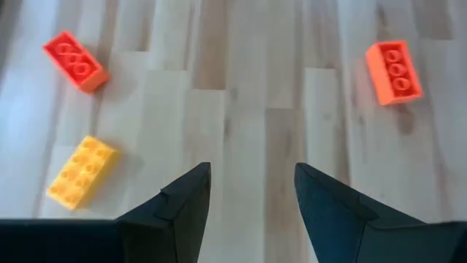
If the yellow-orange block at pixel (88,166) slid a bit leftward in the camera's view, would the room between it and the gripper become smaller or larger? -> larger
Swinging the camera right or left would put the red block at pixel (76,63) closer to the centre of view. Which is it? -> left
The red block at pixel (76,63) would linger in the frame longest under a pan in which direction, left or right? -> left
